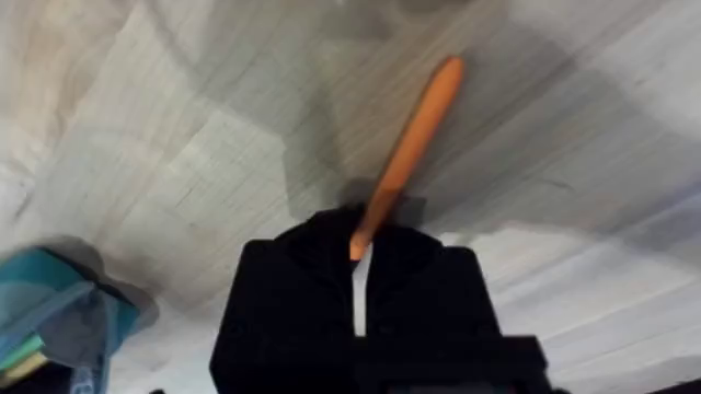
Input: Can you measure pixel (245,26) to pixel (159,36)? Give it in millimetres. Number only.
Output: 36
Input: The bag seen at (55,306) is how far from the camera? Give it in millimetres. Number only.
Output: 212
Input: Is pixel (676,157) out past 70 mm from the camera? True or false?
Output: true
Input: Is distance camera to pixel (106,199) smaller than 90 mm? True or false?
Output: false
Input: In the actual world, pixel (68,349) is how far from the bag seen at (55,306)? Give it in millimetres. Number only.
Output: 26
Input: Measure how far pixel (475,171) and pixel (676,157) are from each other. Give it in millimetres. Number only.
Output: 82
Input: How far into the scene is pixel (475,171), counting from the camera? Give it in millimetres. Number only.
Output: 182
